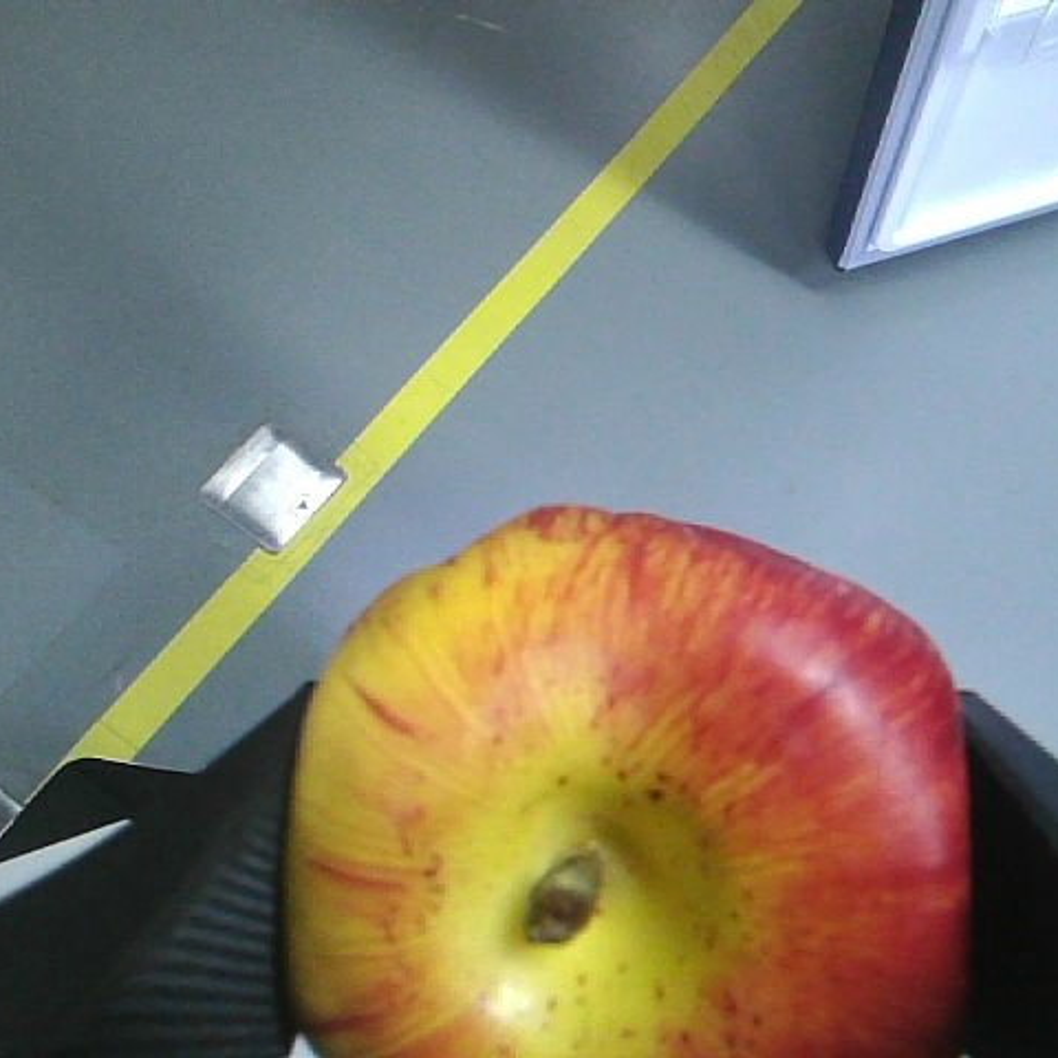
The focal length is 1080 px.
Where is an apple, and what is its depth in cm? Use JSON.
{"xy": [631, 783], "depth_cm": 9.6}
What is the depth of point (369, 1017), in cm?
9.3
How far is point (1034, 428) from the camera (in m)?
1.23
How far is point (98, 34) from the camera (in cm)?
146.8
